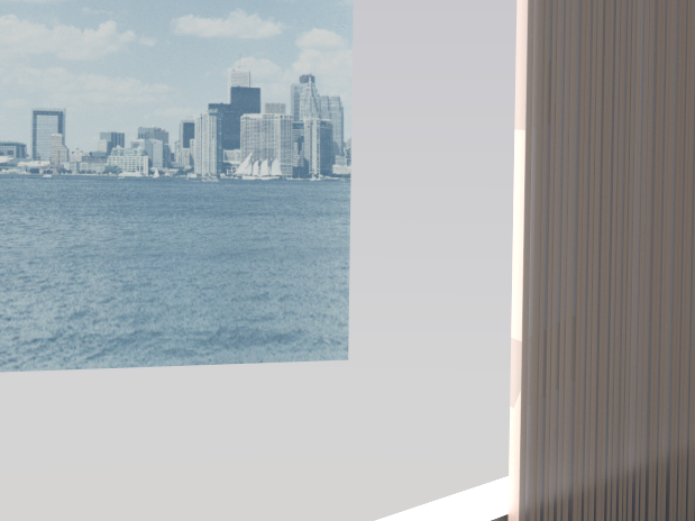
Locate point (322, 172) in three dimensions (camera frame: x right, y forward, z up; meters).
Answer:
(-0.81, 32.58, 2.90)

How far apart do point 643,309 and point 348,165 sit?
30.3m

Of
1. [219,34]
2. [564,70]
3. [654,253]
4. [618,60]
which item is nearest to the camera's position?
[564,70]

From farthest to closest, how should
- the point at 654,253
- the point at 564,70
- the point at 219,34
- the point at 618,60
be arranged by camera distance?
the point at 219,34
the point at 654,253
the point at 618,60
the point at 564,70

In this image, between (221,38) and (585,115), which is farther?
(221,38)

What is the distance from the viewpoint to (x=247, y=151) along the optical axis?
31896 mm

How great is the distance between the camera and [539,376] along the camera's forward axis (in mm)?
2346

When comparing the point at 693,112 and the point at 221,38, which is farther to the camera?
the point at 221,38

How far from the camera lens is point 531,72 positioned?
2.25 meters

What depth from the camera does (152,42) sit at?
1216 inches

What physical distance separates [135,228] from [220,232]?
266 cm

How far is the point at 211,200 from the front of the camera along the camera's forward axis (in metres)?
31.7

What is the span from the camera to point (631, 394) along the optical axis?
265 centimetres

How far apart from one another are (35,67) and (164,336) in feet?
30.1

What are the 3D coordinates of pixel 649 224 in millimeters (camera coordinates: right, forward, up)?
(812, 2658, 98)

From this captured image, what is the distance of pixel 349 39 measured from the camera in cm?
3241

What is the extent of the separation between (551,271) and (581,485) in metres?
0.56

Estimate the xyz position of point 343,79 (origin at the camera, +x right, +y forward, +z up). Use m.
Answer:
(-0.15, 32.49, 5.97)

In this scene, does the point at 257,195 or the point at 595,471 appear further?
the point at 257,195

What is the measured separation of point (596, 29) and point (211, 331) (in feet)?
99.1

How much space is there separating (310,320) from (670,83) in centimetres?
3032

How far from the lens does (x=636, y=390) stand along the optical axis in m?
2.67

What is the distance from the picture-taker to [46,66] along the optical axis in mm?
30189
